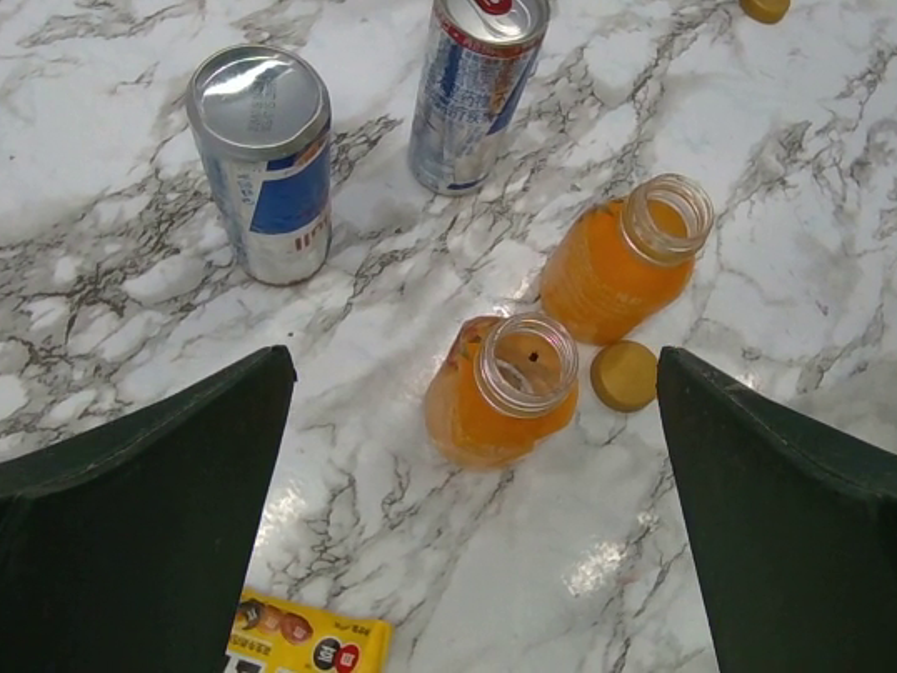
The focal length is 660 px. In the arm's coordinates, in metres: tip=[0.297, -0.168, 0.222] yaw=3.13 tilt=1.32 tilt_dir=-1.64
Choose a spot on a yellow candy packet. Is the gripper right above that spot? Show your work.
Yellow candy packet: at (279, 635)
Going straight down, the gripper lands at: (402, 486)
Error right in the picture ≈ -0.050 m
Error up in the picture ≈ -0.066 m
Picture right, in the arm's axes = (cos(yaw), sin(yaw)) = (cos(3.13), sin(3.13)) = (-1.000, 0.012)
Picture up, in the arm's axes = (-sin(yaw), cos(yaw)) = (-0.012, -1.000)
Move = error right × picture right + error up × picture up = -0.050 × (-1.000, 0.012) + (-0.066) × (-0.012, -1.000) = (0.051, 0.065) m
Target = tip + move = (0.297, -0.168) + (0.051, 0.065) = (0.348, -0.103) m
Distance to move = √(0.051² + 0.065²) = 0.083 m
Lined up (within 0.02 m)? 0.083 ≥ 0.02, so no
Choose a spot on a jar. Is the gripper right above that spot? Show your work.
Jar: at (622, 264)
Going straight down, the gripper lands at: (402, 486)
Error right in the picture ≈ 0.090 m
Error up in the picture ≈ 0.090 m
Picture right, in the arm's axes = (cos(yaw), sin(yaw)) = (cos(3.13), sin(3.13)) = (-1.000, 0.012)
Picture up, in the arm's axes = (-sin(yaw), cos(yaw)) = (-0.012, -1.000)
Move = error right × picture right + error up × picture up = 0.090 × (-1.000, 0.012) + 0.090 × (-0.012, -1.000) = (-0.091, -0.089) m
Target = tip + move = (0.297, -0.168) + (-0.091, -0.089) = (0.206, -0.257) m
Distance to move = √((-0.091)² + (-0.089)²) = 0.127 m
Lined up (within 0.02 m)? 0.127 ≥ 0.02, so no
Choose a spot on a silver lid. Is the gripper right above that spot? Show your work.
Silver lid: at (255, 99)
Going straight down, the gripper lands at: (402, 486)
Error right in the picture ≈ -0.071 m
Error up in the picture ≈ 0.118 m
Picture right, in the arm's axes = (cos(yaw), sin(yaw)) = (cos(3.13), sin(3.13)) = (-1.000, 0.012)
Picture up, in the arm's axes = (-sin(yaw), cos(yaw)) = (-0.012, -1.000)
Move = error right × picture right + error up × picture up = -0.071 × (-1.000, 0.012) + 0.118 × (-0.012, -1.000) = (0.070, -0.119) m
Target = tip + move = (0.297, -0.168) + (0.070, -0.119) = (0.367, -0.287) m
Distance to move = √(0.070² + (-0.119)²) = 0.138 m
Lined up (within 0.02 m)? 0.138 ≥ 0.02, so no
